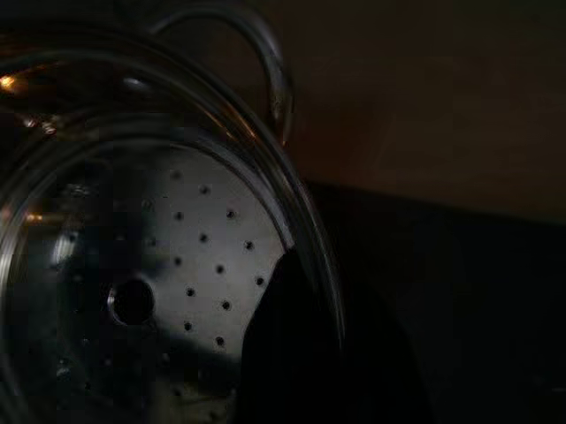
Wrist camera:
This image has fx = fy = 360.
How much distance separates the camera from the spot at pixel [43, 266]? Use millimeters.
About 179 mm from the camera.
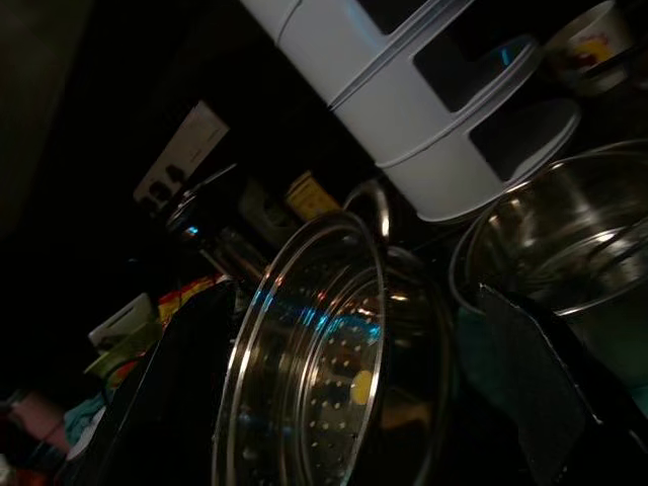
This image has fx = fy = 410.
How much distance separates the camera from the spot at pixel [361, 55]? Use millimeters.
About 431 mm from the camera.
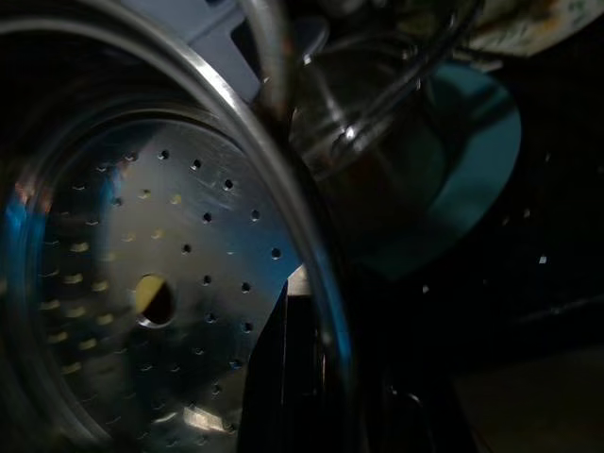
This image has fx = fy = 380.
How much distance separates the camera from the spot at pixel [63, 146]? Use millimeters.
About 152 mm from the camera.
